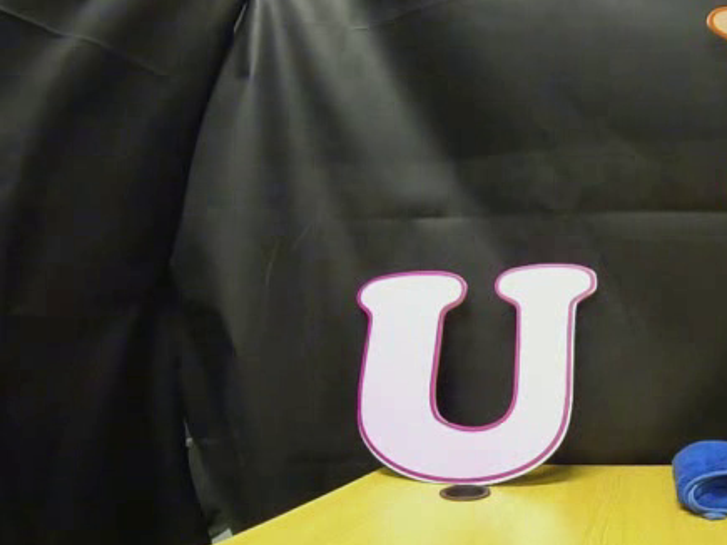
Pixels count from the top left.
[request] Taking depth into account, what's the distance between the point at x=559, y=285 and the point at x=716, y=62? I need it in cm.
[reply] 40.4 centimetres
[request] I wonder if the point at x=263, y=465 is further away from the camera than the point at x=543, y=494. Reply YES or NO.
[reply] YES
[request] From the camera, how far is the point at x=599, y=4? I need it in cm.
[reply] 63.1 centimetres
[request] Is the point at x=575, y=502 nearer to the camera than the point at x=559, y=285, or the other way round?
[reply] the point at x=575, y=502
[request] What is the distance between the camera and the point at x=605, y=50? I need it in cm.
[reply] 61.9 centimetres
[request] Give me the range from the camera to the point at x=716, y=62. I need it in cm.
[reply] 54.0 centimetres
